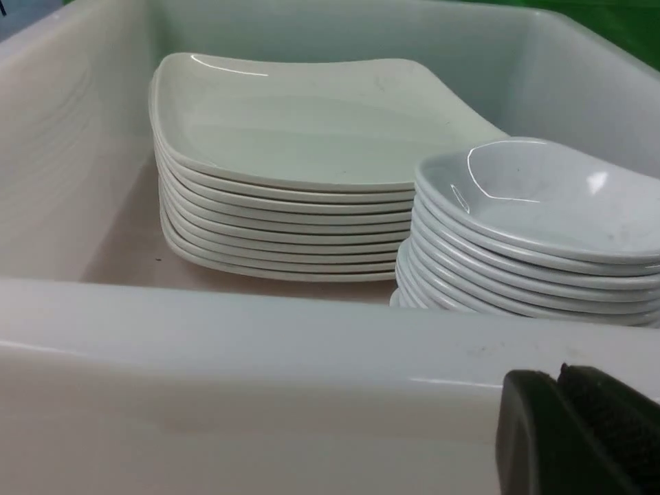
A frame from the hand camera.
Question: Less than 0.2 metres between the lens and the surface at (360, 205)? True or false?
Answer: False.

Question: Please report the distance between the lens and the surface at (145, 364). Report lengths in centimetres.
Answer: 14.7 centimetres.

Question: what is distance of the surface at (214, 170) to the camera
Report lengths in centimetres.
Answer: 34.6 centimetres.

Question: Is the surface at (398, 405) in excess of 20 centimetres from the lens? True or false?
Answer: False.

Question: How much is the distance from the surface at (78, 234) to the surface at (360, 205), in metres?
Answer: 0.184 metres.

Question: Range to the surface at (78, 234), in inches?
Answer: 15.7 inches.

